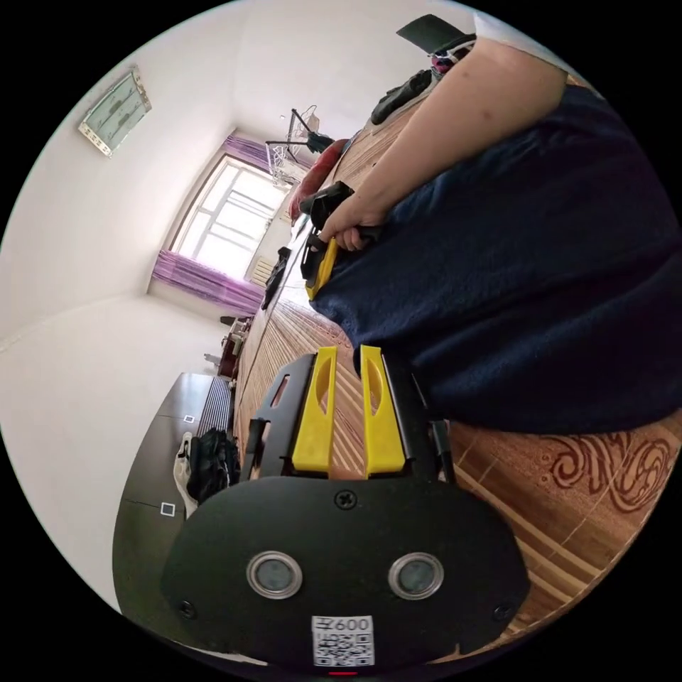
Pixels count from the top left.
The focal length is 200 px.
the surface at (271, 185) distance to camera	403 cm.
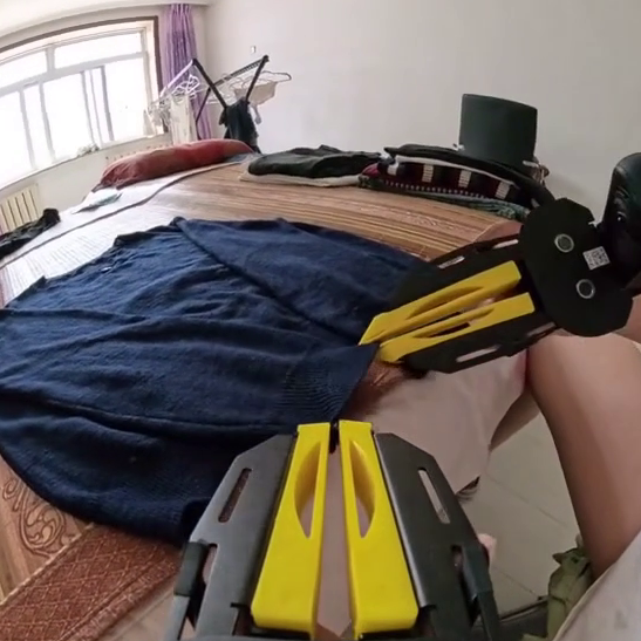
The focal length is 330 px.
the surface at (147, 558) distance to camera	17 cm.
